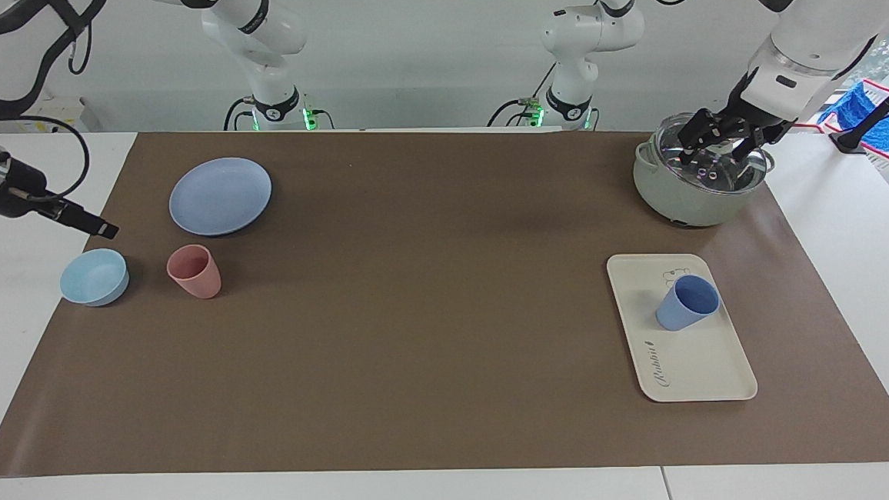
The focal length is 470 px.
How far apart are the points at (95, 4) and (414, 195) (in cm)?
68.4
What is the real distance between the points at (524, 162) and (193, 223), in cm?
79.7
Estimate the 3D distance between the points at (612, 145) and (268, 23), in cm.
88.6
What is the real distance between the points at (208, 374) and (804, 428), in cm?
107.5
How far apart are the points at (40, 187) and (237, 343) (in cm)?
41.7
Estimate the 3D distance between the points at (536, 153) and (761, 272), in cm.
56.0
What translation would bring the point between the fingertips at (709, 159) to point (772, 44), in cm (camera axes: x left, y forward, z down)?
3.5, -18.3, -11.3
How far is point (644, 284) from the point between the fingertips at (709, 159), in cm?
33.2
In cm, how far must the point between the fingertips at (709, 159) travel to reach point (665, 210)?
33.5
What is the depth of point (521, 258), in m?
1.025
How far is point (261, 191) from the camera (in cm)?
110.5
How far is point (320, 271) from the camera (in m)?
0.997
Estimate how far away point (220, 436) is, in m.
0.807
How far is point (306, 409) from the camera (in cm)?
83.7
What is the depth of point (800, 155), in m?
1.236
